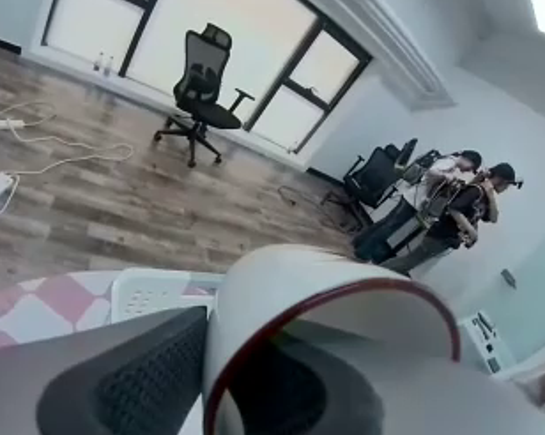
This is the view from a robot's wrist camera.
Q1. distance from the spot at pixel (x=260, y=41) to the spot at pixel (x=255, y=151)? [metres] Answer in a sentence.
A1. Going straight from the spot at pixel (x=260, y=41) to the spot at pixel (x=255, y=151) covers 1.35 m.

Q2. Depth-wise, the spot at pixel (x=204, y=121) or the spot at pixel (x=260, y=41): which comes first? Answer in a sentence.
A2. Out of the spot at pixel (x=204, y=121) and the spot at pixel (x=260, y=41), closest to the camera is the spot at pixel (x=204, y=121).

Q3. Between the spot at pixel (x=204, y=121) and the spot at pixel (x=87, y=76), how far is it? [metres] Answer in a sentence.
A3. The segment joining the spot at pixel (x=87, y=76) and the spot at pixel (x=204, y=121) has a length of 1.46 m.

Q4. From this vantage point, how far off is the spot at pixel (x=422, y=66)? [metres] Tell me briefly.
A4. The depth of the spot at pixel (x=422, y=66) is 2.72 m.

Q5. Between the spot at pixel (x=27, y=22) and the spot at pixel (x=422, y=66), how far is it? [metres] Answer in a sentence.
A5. The spot at pixel (x=422, y=66) and the spot at pixel (x=27, y=22) are 4.34 m apart.

